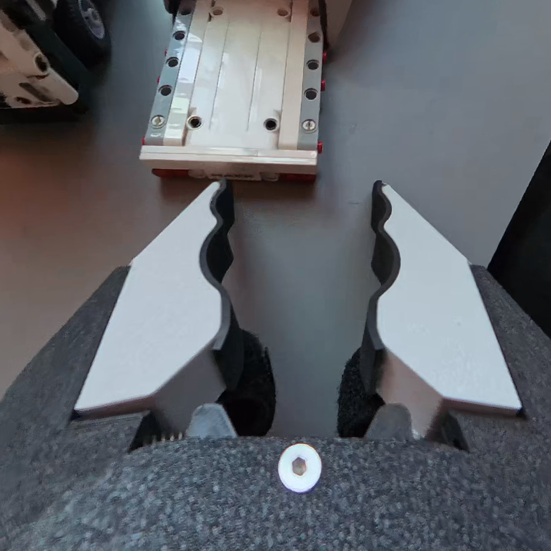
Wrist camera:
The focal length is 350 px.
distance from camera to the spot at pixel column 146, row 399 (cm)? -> 6.8 cm
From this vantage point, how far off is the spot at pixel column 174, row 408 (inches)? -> 2.8 in
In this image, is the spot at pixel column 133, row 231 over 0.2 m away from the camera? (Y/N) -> N
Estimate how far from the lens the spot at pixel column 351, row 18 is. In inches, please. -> 6.1 in
